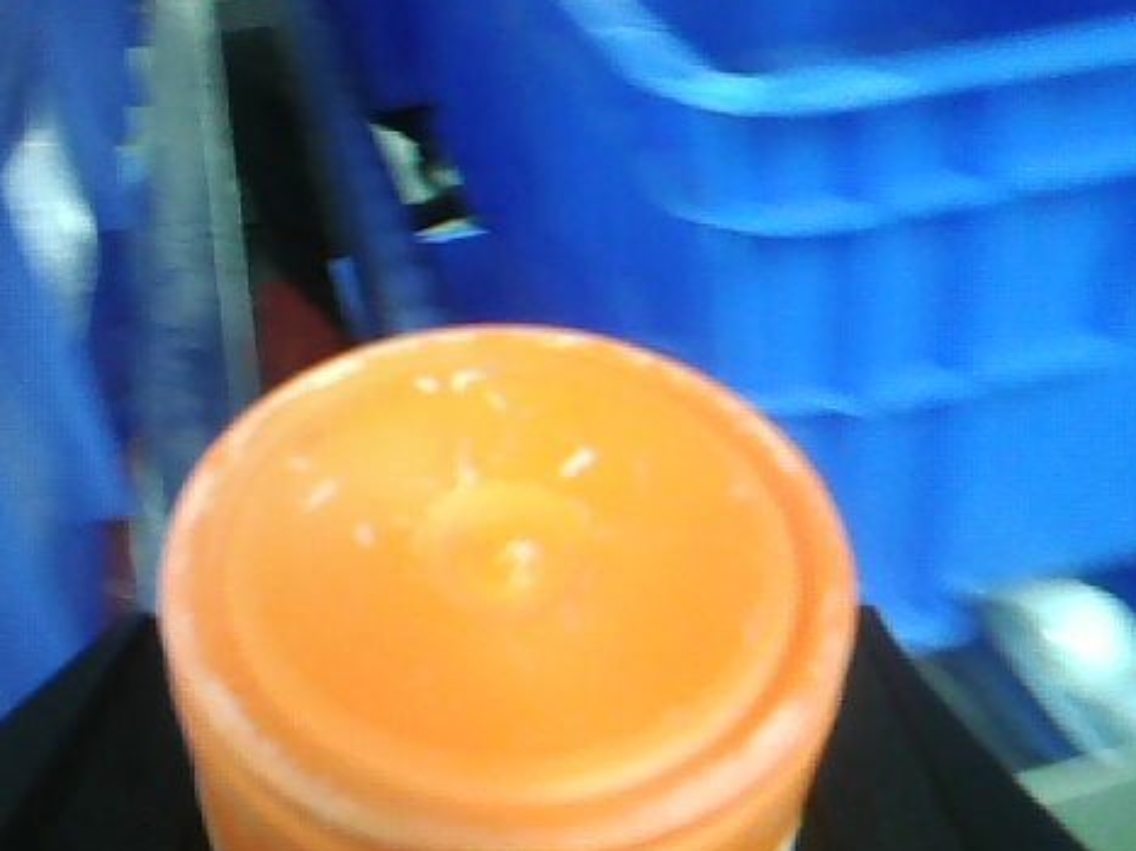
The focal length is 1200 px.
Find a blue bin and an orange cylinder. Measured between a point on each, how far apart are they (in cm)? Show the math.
Blue bin: pixel (886, 113), depth ≈ 22.1 cm
Orange cylinder: pixel (509, 594), depth ≈ 7.9 cm
Difference in the image plane ≈ 9.4 cm
Depth difference = 22.1 - 7.9 = 14.2 cm
Distance = sqrt(difference in the image plane^2 + depth difference^2) = sqrt(9.4^2 + 14.2^2) = 17.0 cm
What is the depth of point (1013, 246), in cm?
24.7
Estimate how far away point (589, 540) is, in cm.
8.3
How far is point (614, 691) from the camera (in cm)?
7.5
